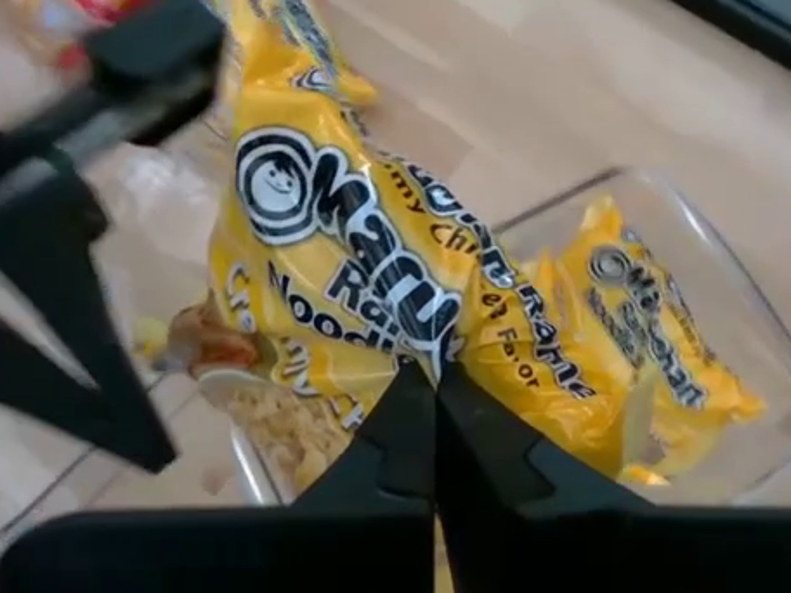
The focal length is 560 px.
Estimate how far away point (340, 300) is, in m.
0.111
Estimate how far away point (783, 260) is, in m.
0.375
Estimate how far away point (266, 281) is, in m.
0.122
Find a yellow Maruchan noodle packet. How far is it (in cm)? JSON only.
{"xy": [623, 295], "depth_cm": 28.8}
